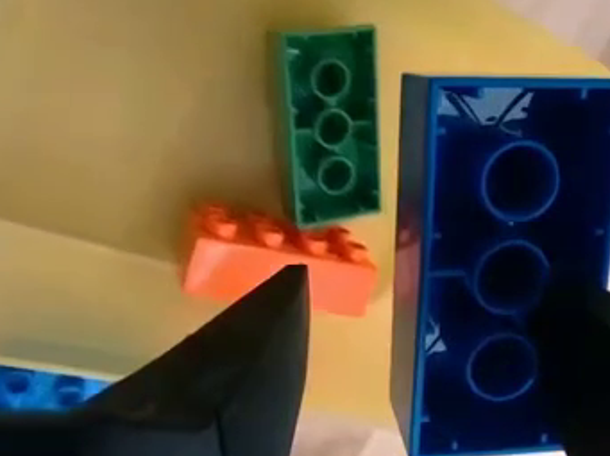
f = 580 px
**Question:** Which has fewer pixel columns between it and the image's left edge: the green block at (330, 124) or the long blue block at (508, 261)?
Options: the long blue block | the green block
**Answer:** the green block

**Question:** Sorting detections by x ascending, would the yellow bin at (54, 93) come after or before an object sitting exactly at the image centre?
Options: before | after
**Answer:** before

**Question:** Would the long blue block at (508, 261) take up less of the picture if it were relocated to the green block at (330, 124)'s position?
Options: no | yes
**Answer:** yes

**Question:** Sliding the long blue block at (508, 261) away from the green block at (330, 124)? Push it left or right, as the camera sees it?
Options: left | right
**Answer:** right

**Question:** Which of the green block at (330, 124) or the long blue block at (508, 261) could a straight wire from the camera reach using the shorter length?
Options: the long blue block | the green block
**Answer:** the long blue block

